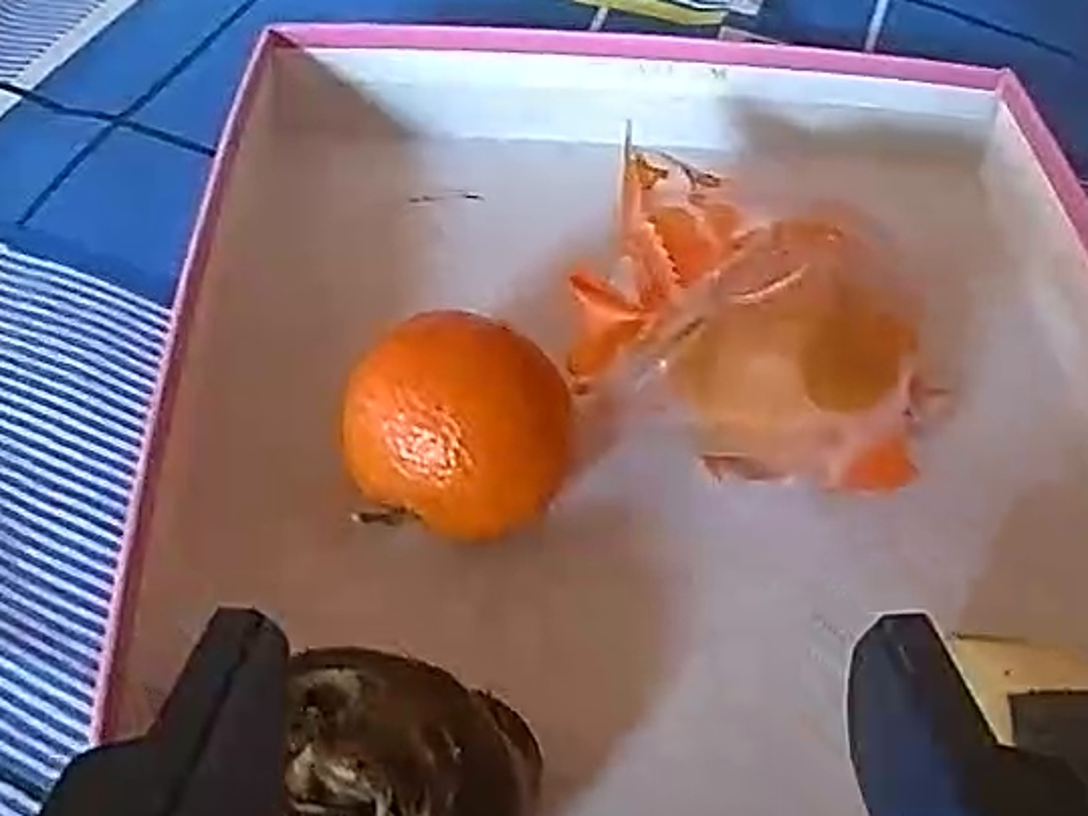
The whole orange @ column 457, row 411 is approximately 0.04 m in width.
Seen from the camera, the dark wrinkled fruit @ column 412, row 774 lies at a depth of 0.16 m.
